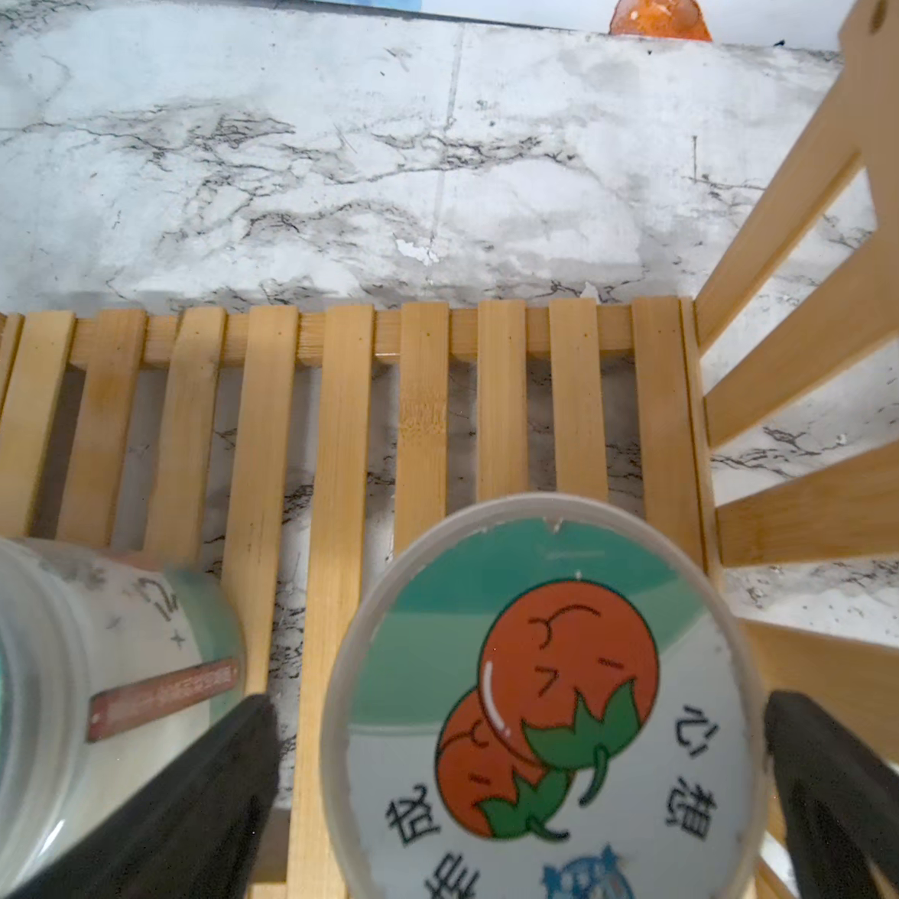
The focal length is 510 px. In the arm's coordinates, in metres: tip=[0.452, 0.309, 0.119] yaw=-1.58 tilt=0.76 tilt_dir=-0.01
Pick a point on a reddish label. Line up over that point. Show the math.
Reddish label: pixel (127, 705)
Spot straight below the gripper: (513, 730)
Offset right in the image ≈ -0.092 m
Offset up in the image ≈ -0.002 m
Image right, in the arm's axes = (cos(yaw), sin(yaw)) = (cos(-1.58), sin(-1.58)) = (-0.009, -1.000)
Image up, in the arm's axes = (-sin(yaw), cos(yaw)) = (1.000, -0.009)
Move = offset right × image right + offset up × image up = -0.092 × (-0.009, -1.000) + (-0.002) × (1.000, -0.009) = (-0.001, 0.092) m
Target = tip + move = (0.452, 0.309) + (-0.001, 0.092) = (0.451, 0.401) m
Length of the move = √((-0.001)² + 0.092²) = 0.092 m
Lined up already (within 0.02 m)? 0.092 ≥ 0.02, so no
